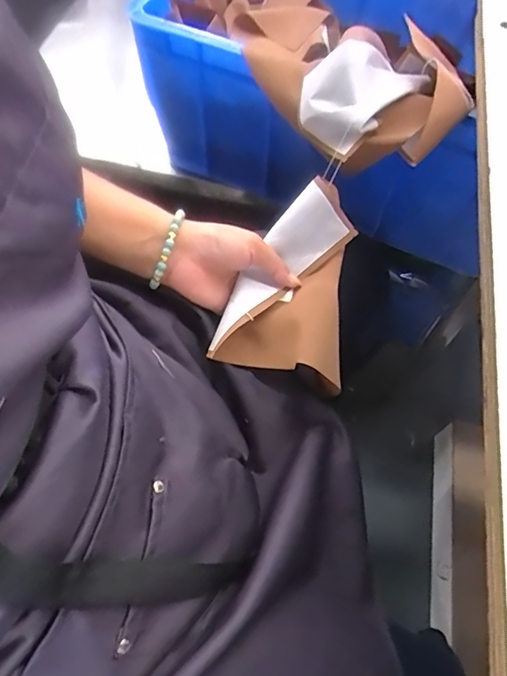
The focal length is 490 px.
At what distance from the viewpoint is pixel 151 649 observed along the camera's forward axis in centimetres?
31.5

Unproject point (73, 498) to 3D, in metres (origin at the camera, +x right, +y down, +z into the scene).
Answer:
(-0.098, 0.087, 0.265)

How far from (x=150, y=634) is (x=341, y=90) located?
46.8 centimetres

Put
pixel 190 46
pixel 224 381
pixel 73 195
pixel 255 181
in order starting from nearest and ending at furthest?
pixel 73 195 → pixel 224 381 → pixel 190 46 → pixel 255 181

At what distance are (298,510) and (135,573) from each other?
15.0 cm

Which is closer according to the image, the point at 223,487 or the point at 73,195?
the point at 73,195

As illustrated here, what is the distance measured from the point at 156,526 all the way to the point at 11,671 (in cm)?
10.8

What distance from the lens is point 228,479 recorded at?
0.394 metres

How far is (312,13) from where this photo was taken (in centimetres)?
61.5

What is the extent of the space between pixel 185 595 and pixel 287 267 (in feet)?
0.915

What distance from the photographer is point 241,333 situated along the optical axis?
0.443 m

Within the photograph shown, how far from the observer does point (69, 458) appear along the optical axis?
0.858ft

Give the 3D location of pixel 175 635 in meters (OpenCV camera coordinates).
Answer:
(-0.053, 0.201, 0.330)

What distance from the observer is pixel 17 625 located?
0.255m

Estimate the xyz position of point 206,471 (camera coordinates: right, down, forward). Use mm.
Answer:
(-36, 105, 380)

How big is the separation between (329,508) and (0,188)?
1.233 feet

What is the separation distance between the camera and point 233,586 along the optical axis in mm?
380

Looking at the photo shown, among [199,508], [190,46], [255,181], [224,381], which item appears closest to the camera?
[199,508]

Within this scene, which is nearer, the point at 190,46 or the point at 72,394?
the point at 72,394

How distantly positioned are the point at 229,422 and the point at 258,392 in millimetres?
46

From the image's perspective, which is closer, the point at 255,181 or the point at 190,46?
the point at 190,46

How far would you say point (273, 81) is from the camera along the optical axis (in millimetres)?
524

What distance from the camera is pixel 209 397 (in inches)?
16.25
